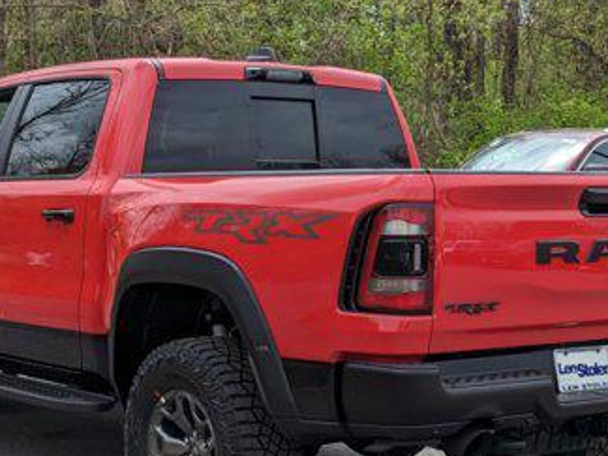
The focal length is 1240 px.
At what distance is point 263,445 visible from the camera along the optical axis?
4.29 meters

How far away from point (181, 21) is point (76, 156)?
1170cm

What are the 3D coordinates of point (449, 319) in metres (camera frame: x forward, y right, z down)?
(3.99, 0.47, 0.30)

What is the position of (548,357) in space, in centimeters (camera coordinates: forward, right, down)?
(424, 84, 44)

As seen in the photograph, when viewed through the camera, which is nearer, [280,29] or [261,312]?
[261,312]

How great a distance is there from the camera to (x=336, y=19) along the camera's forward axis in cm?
1817

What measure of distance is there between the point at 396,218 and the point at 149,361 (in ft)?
4.13

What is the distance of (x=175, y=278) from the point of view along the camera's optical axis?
4549 mm

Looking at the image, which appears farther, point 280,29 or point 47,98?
point 280,29

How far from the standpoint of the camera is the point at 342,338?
403 centimetres

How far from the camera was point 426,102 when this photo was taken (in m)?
19.5

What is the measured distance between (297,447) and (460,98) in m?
16.6

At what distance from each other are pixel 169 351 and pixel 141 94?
3.99 ft

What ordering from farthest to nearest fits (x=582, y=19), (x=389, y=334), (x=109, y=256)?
(x=582, y=19) > (x=109, y=256) > (x=389, y=334)

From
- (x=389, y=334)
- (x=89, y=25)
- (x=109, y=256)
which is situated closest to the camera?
(x=389, y=334)

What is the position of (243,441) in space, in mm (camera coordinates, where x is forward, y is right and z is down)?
(4282, -212, 744)

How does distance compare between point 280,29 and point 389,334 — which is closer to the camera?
point 389,334

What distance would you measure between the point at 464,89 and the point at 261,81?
49.0 feet

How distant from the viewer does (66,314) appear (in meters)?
5.20

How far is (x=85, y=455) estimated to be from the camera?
622cm

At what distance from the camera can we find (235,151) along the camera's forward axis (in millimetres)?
5390

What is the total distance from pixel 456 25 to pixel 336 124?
13950mm

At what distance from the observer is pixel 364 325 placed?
397cm
